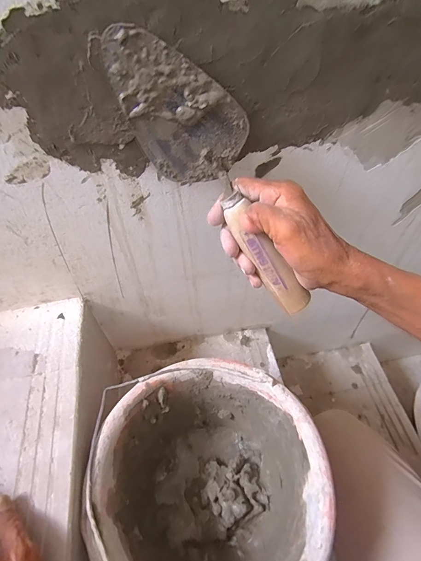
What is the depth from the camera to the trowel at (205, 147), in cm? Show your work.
Opposite edges: (107, 75), (309, 293)
Real size across the line of sight: about 27.0 cm
Apparent size = sqrt((309 - 107)^2 + (293 - 75)^2) = 297 px
Focal length: about 320 px
Distance from the camera = focal length * real size / apparent size = 320 * 27.0 / 297 = 29.1 cm
